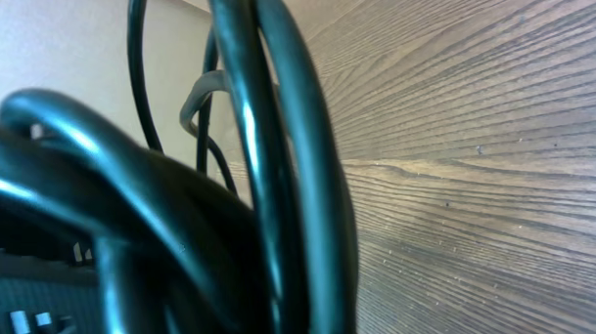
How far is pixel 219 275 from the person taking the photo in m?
0.061

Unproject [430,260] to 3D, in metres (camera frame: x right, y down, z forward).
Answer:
(0.103, 0.073, 0.247)

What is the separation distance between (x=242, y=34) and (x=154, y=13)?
0.936 m

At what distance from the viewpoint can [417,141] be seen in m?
0.282

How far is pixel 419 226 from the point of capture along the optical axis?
0.862 feet

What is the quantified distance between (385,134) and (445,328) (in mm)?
178

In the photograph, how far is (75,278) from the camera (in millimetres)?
77

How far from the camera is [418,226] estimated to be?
0.865ft

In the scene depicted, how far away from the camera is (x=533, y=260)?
0.186m

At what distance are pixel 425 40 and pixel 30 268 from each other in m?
0.321

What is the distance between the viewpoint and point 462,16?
265 millimetres

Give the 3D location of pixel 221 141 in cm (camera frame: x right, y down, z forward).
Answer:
(-22.0, -7.5, 91.7)

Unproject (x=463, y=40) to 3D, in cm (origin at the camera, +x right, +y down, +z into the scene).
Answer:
(13.7, -10.5, 25.9)

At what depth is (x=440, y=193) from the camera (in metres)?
0.251

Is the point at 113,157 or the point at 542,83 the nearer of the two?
the point at 113,157

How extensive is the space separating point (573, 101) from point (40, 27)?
0.956 m

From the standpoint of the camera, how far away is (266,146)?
2.37 inches

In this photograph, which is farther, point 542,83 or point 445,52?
point 445,52

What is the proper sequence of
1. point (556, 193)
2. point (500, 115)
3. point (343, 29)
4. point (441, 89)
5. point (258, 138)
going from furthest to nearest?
point (343, 29) → point (441, 89) → point (500, 115) → point (556, 193) → point (258, 138)

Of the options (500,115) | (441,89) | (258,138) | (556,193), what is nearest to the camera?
(258,138)

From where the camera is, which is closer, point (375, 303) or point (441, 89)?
point (375, 303)

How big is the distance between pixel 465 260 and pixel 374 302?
18.7 cm

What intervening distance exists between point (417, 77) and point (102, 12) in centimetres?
81.5
